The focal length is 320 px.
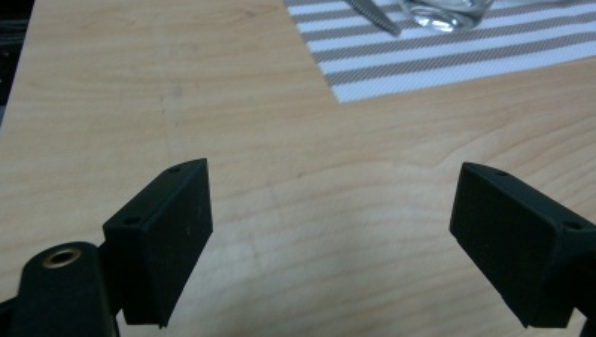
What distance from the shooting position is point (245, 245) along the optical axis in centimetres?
13.2

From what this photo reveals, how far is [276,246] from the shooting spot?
133 millimetres

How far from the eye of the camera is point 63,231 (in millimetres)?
131

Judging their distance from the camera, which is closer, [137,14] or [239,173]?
[239,173]

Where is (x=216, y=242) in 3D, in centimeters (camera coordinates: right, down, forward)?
(-3.3, 3.0, 13.2)

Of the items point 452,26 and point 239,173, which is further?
point 452,26

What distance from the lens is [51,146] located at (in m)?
0.155

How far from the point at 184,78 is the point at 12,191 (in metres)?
0.098

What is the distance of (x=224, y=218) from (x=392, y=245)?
0.072 meters

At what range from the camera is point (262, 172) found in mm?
153

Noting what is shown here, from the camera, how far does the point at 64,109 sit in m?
0.169

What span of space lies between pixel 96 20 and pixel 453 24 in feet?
0.828

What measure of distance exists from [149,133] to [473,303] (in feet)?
0.537

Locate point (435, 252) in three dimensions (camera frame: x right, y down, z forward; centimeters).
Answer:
(5.8, 3.5, 13.5)

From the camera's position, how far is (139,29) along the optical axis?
0.214 m

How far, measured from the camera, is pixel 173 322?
114mm

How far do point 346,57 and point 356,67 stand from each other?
1.1 cm

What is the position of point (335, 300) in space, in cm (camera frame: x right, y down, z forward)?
(1.4, 5.0, 12.2)

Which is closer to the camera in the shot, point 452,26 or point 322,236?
point 322,236

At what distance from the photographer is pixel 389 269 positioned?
0.425 ft

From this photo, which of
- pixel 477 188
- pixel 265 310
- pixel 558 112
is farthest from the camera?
pixel 558 112

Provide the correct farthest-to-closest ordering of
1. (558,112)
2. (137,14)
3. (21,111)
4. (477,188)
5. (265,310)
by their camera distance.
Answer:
(137,14) > (558,112) > (21,111) > (265,310) > (477,188)

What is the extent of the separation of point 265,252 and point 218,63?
12.4 cm
